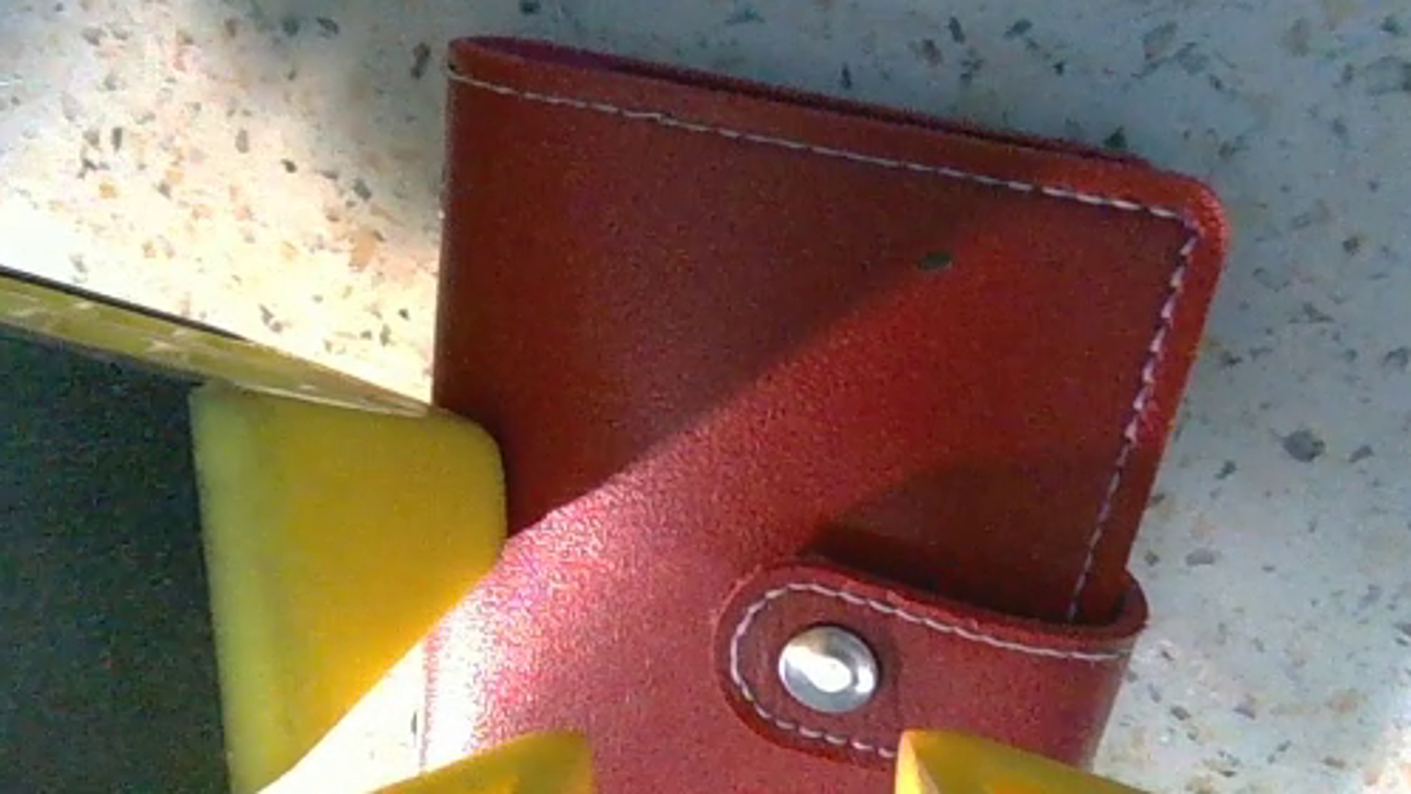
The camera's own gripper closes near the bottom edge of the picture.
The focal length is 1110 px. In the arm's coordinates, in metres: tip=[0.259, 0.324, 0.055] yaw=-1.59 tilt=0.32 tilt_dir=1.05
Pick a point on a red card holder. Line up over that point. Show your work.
Red card holder: pixel (808, 361)
Spot straight below the gripper: (796, 663)
Offset right in the picture ~ 0.000 m
Offset up in the picture ~ 0.030 m
Picture right, in the arm's axes = (cos(yaw), sin(yaw)) = (cos(-1.59), sin(-1.59)) = (-0.019, -1.000)
Picture up, in the arm's axes = (-sin(yaw), cos(yaw)) = (1.000, -0.019)
Move = offset right * picture right + offset up * picture up = 0.000 * (-0.019, -1.000) + 0.030 * (1.000, -0.019) = (0.030, -0.001) m
New position = tip + move = (0.259, 0.324) + (0.030, -0.001) = (0.289, 0.323) m
Length of the move = sqrt(0.030**2 + (-0.001)**2) = 0.030 m
Lined up to begin with (within 0.02 m)? 0.030 >= 0.02, so no
